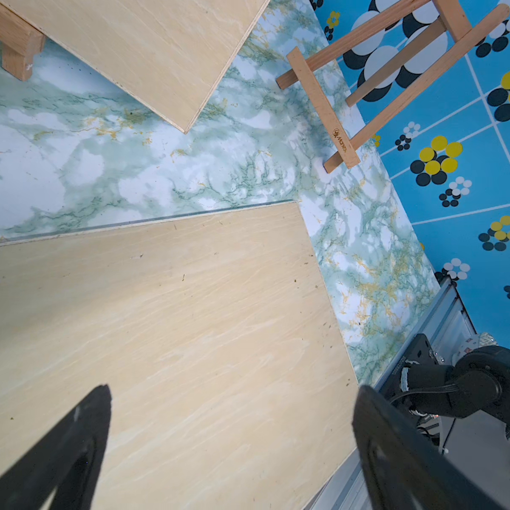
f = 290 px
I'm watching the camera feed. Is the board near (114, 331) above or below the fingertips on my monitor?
above

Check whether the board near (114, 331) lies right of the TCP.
no

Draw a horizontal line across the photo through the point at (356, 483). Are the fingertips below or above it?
above

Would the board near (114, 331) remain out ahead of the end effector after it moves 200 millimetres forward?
no

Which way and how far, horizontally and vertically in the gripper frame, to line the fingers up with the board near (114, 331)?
left 95 millimetres, then down 84 millimetres

